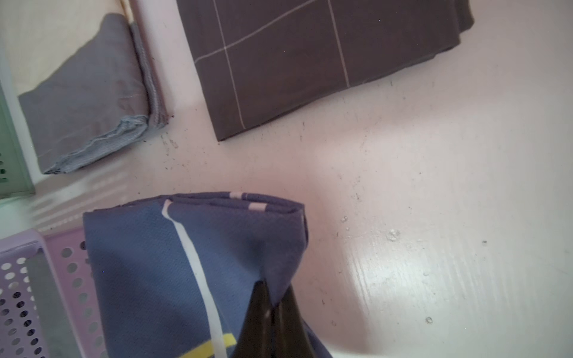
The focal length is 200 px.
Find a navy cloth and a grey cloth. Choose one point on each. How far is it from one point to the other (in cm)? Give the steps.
Navy cloth: pixel (154, 275), depth ≈ 14.2 cm
Grey cloth: pixel (92, 109), depth ≈ 22.1 cm
Gap in the image plane ≈ 17.9 cm
Depth gap = 22.1 − 14.2 = 7.9 cm
Straight-line distance = √(gap in the image plane² + depth gap²) = √(17.9² + 7.9²) = 19.6 cm
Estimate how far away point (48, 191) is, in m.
0.303
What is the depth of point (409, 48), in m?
0.128
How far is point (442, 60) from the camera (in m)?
0.138
